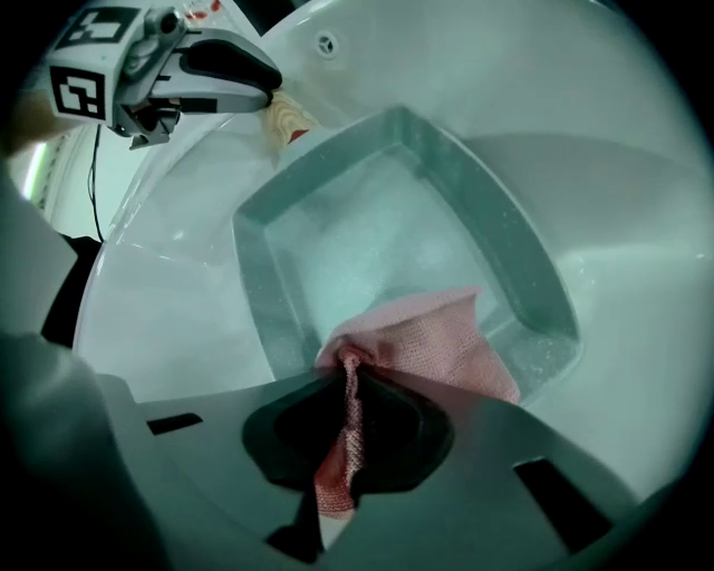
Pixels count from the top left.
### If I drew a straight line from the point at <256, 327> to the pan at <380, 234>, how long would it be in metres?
0.101m.

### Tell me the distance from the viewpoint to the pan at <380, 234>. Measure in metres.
0.116m.

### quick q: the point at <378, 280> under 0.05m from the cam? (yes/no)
No.

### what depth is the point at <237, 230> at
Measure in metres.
0.111m.

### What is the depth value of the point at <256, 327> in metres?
0.090m.

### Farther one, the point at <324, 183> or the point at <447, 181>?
The point at <324, 183>.

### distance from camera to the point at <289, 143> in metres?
0.107m.

